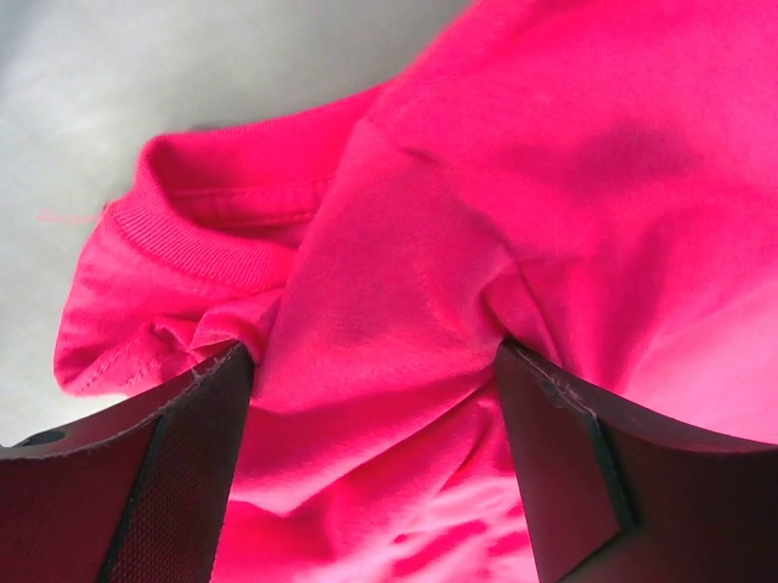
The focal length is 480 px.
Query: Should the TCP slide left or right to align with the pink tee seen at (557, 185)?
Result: Right.
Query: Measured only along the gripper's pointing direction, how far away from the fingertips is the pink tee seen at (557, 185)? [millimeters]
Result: 15 mm.
